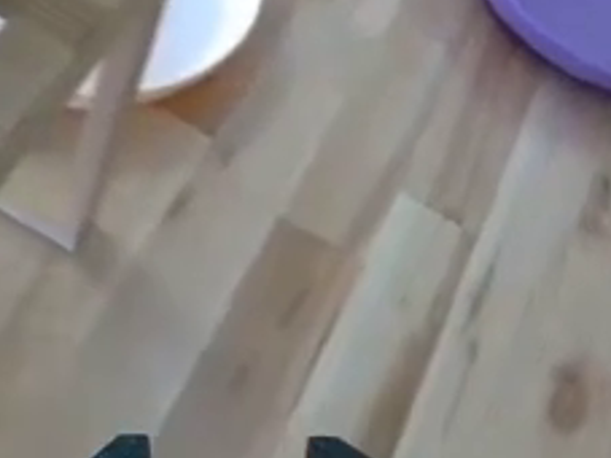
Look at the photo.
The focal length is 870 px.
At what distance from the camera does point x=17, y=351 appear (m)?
0.321 m.
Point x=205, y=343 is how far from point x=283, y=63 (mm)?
164 mm.
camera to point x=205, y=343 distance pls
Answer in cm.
35.4 cm.
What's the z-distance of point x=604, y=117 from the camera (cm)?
51.9 cm.
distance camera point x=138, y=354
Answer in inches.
13.4 in.
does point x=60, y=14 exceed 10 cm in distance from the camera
Yes.
